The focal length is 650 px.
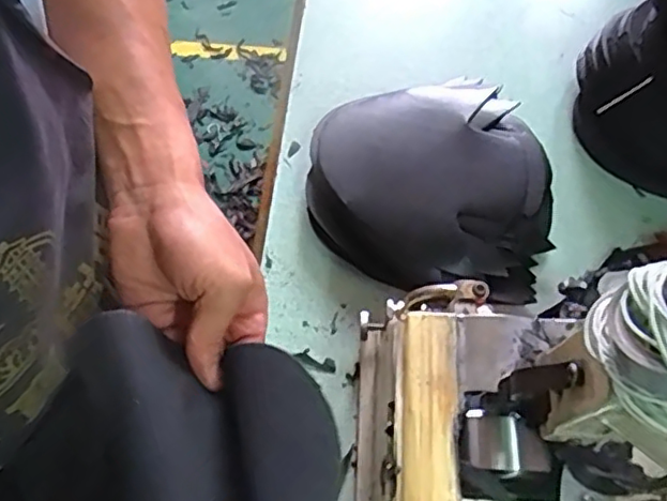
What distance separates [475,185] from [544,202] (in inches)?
2.95

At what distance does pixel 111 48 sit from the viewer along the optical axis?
37.8cm

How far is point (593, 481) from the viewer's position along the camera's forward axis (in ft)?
1.350

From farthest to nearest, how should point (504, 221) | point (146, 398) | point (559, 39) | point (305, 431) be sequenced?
point (559, 39)
point (504, 221)
point (146, 398)
point (305, 431)

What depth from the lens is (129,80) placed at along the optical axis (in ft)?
1.230

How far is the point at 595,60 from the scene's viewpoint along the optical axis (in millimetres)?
634

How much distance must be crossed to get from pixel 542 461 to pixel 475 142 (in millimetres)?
304

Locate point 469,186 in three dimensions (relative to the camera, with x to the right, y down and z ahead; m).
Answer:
(0.125, -0.059, 0.588)

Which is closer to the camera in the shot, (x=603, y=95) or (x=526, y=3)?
(x=603, y=95)

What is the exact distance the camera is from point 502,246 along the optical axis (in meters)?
0.588

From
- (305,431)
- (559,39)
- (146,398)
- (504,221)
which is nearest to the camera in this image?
(305,431)

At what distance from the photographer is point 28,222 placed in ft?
0.924

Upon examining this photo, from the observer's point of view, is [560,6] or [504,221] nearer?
[504,221]

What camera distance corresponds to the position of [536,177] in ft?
1.962

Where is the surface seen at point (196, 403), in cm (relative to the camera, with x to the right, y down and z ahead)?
(-6.8, 7.6, 33.2)

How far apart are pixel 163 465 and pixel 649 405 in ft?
0.698

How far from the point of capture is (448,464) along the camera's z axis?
420mm

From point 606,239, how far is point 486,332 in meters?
0.255

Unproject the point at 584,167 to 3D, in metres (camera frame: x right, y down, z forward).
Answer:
(0.262, -0.087, 0.665)

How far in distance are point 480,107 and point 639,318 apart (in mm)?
415

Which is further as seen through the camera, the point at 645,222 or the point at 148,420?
the point at 645,222

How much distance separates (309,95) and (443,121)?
153mm

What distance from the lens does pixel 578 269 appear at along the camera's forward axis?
2.052ft
